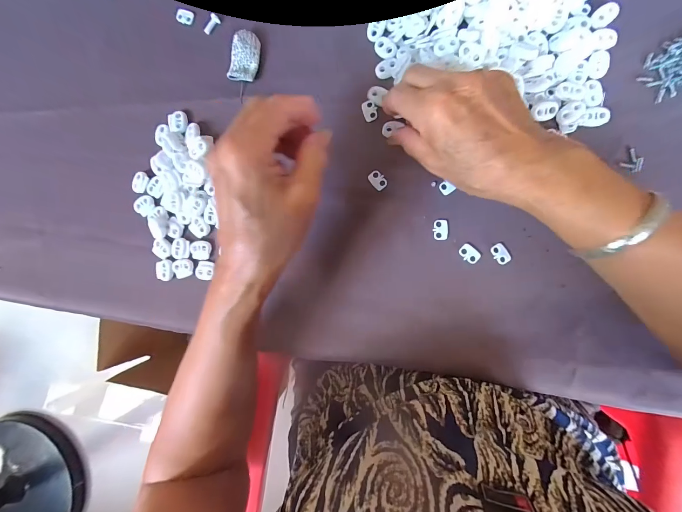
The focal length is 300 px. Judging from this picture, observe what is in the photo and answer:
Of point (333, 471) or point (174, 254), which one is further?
point (174, 254)

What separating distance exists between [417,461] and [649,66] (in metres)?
0.362

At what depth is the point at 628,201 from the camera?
181 millimetres

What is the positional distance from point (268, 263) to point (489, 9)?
284 mm

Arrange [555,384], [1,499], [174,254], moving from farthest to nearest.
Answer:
[1,499], [174,254], [555,384]

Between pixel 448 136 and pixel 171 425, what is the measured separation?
307 mm

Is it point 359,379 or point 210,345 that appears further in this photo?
point 359,379

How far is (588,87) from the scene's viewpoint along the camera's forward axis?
0.256 meters

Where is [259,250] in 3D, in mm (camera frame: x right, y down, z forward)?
(-51, -3, 188)

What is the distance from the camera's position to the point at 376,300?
290mm

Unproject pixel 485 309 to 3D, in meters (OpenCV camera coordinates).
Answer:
(0.132, 0.049, 0.276)

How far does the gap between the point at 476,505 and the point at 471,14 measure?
363 millimetres

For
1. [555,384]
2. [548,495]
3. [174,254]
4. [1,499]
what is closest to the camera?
[548,495]

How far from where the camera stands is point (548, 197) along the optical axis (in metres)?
0.193

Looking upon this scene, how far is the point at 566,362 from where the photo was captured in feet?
0.877

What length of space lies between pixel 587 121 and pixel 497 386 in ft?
0.795

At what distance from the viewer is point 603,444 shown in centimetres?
29.4

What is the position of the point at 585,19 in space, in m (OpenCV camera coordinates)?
(0.207, -0.200, 0.256)

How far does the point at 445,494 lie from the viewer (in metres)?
0.163

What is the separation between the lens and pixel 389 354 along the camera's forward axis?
288 millimetres

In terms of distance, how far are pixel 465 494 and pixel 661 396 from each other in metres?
0.217

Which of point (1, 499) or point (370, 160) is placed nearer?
point (370, 160)

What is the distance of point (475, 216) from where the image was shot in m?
0.275
